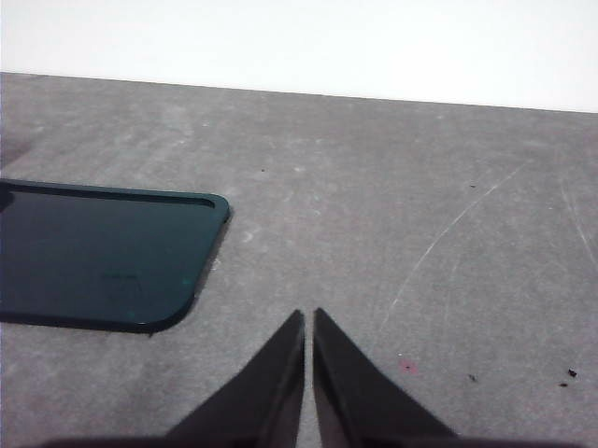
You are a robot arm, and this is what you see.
The spot at (x=157, y=74) to the plate at (x=92, y=255), how far? Report lengths in mm.
Answer:
about 472 millimeters
How far away does the plate at (x=92, y=255) sit from the point where this was shot? Report lengths in mm.
Answer:
about 319 millimeters
The spot at (x=157, y=74) closer than 2000 millimeters to the lens? True or false?
Answer:
true
The spot at (x=380, y=169) or the spot at (x=211, y=331): which one is farther away from the camera?
Answer:
the spot at (x=380, y=169)
